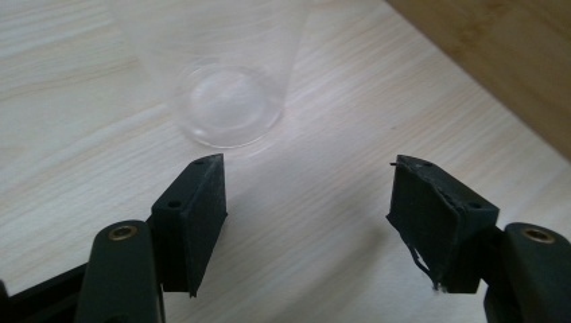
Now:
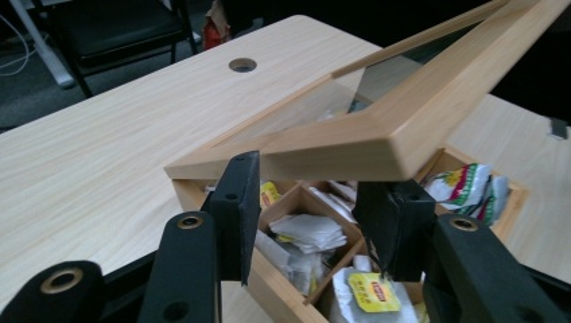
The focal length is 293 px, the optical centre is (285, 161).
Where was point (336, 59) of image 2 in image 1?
out of view
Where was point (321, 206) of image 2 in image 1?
out of view
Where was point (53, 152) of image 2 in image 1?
out of view
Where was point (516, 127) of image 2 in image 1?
out of view
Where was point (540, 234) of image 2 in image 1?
out of view
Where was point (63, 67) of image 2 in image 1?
out of view
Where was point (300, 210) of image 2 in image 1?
out of view
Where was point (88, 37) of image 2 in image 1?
out of view
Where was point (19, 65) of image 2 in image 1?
out of view
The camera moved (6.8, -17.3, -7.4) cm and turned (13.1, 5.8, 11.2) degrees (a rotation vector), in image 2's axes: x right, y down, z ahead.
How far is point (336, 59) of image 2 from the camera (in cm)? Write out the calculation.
In image 1: out of view, so can't triangulate
Depth ≈ 54.3 cm
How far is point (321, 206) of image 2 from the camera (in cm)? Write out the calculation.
In image 1: out of view, so can't triangulate
Depth ≈ 24.7 cm
